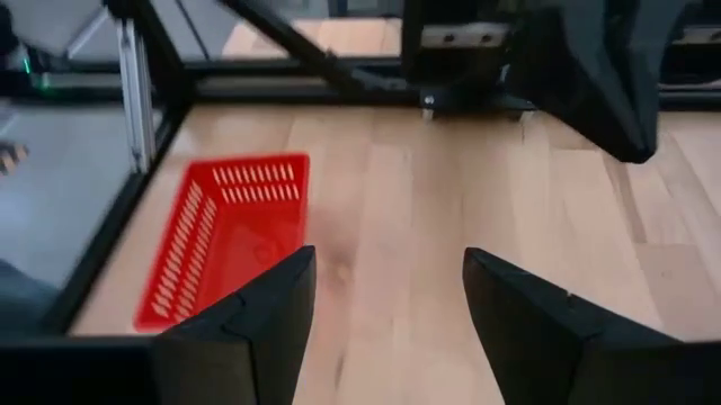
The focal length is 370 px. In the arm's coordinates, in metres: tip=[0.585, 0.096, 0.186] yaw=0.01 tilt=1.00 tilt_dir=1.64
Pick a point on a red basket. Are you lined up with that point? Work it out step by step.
Red basket: pixel (225, 235)
Going straight down, the gripper lands at: (399, 386)
Offset right in the image ~ -0.157 m
Offset up in the image ~ 0.131 m
Image right, in the arm's axes = (cos(yaw), sin(yaw)) = (cos(0.01), sin(0.01)) = (1.000, 0.010)
Image up, in the arm's axes = (-sin(yaw), cos(yaw)) = (-0.010, 1.000)
Move = offset right * image right + offset up * image up = -0.157 * (1.000, 0.010) + 0.131 * (-0.010, 1.000) = (-0.158, 0.129) m
Target = tip + move = (0.585, 0.096) + (-0.158, 0.129) = (0.427, 0.225) m
Length of the move = sqrt((-0.158)**2 + 0.129**2) = 0.204 m
Lined up (within 0.02 m)? 0.204 >= 0.02, so no
